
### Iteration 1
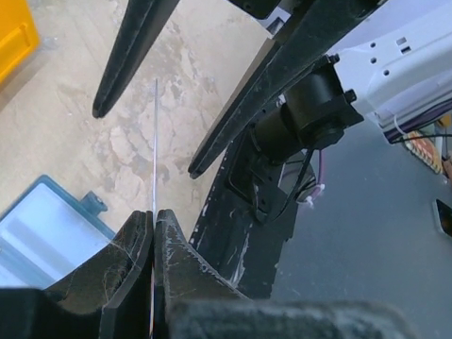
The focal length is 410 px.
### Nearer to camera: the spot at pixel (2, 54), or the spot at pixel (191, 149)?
the spot at pixel (2, 54)

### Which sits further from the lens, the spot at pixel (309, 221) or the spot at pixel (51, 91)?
the spot at pixel (309, 221)

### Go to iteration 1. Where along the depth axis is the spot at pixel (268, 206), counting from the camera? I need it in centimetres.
51.3 centimetres

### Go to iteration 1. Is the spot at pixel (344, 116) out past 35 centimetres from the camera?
yep


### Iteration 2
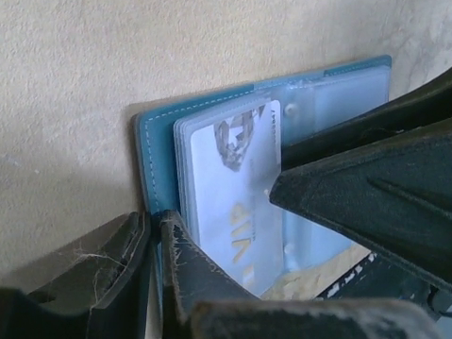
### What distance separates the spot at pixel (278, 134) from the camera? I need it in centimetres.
17.6 centimetres


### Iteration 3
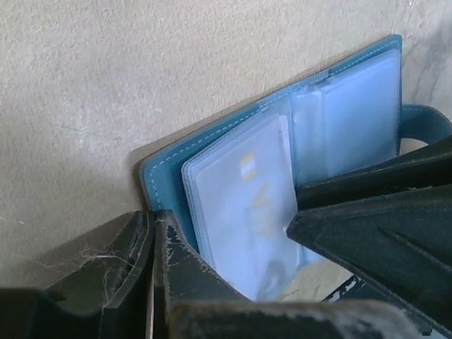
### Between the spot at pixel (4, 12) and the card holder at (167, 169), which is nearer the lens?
the spot at pixel (4, 12)

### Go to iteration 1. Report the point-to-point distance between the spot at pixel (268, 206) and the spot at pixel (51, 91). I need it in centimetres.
28.7 centimetres

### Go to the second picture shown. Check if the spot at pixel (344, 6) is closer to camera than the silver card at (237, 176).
nope


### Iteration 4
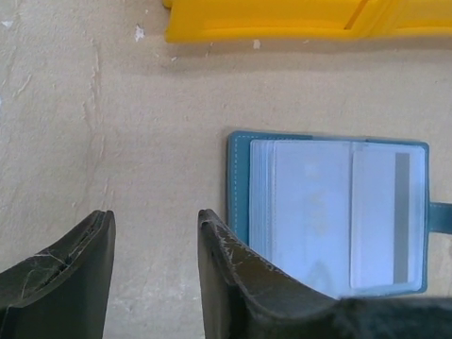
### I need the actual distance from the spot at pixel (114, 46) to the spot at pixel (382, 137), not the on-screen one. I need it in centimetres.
18.8 centimetres

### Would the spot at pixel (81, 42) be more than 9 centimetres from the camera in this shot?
yep

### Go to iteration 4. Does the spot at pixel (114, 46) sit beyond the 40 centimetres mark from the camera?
nope


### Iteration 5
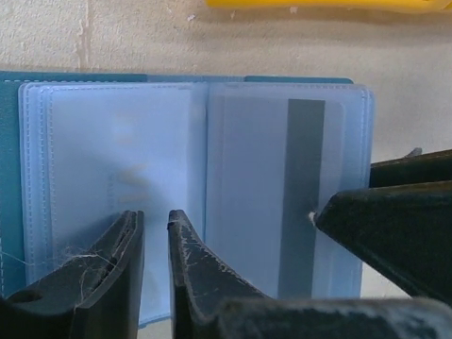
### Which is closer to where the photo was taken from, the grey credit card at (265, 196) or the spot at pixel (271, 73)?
the grey credit card at (265, 196)


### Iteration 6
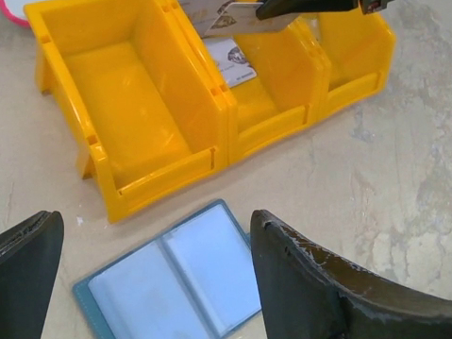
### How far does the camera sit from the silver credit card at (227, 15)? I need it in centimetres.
35.8 centimetres

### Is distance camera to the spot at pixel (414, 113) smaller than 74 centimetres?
yep

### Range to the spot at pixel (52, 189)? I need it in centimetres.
33.2 centimetres

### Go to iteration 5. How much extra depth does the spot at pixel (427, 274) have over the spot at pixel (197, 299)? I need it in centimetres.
3.9 centimetres

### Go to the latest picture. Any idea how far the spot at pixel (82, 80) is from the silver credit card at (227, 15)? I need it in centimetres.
14.9 centimetres

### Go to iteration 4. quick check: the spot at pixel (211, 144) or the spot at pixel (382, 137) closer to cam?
the spot at pixel (211, 144)

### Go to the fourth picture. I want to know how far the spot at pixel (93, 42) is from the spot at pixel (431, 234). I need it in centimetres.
26.5 centimetres

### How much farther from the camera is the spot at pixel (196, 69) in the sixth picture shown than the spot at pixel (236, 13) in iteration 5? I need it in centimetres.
16.6 centimetres

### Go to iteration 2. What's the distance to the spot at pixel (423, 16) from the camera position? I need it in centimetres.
25.1 centimetres

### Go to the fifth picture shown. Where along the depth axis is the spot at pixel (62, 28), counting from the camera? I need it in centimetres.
13.1 centimetres

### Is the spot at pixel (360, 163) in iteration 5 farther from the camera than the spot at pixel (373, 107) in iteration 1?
nope

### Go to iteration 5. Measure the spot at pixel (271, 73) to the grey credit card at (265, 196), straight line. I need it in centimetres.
6.5 centimetres

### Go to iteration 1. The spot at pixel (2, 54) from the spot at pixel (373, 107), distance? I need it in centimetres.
36.4 centimetres

